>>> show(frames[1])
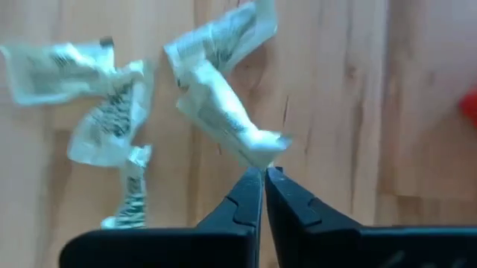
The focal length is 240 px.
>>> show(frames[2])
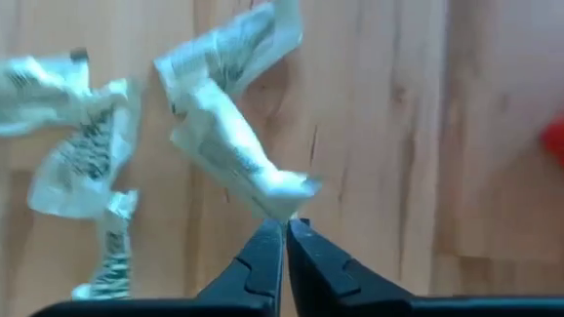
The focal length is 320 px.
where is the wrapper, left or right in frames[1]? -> left
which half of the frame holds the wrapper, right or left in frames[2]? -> left
